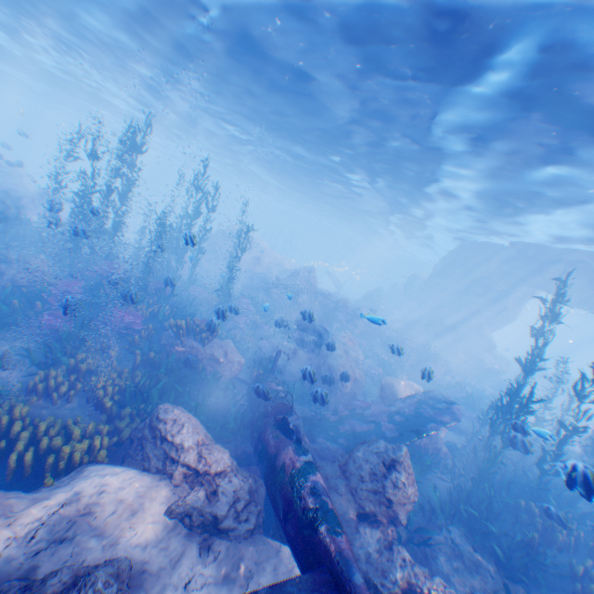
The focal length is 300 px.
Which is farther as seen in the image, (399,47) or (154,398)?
(399,47)

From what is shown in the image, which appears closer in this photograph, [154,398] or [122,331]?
[154,398]

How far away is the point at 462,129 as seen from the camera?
12.4 metres

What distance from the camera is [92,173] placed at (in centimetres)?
1280

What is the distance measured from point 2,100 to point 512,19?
102 metres

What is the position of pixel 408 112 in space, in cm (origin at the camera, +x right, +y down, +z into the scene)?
(478, -787, 1269)

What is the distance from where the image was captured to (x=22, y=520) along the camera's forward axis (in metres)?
4.15

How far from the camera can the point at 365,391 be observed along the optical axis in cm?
1675

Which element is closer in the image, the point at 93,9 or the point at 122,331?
the point at 122,331

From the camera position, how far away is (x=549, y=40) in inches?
292

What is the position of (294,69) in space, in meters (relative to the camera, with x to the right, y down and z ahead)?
(-0.10, -9.78, 12.74)

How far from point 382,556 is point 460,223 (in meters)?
26.1

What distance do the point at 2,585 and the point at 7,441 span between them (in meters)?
3.19

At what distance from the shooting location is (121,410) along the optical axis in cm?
764

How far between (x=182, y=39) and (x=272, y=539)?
19.2 m

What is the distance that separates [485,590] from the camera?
22.4ft

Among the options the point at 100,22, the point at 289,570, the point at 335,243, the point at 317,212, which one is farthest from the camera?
the point at 335,243

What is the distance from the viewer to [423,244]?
42469mm

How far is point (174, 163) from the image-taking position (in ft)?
201

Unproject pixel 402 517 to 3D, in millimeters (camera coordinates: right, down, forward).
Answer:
(2326, 4868, 6559)

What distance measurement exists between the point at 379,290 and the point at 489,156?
22831 mm

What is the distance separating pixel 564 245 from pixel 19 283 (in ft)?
103

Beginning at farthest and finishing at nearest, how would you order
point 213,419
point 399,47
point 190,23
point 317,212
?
point 317,212
point 190,23
point 399,47
point 213,419
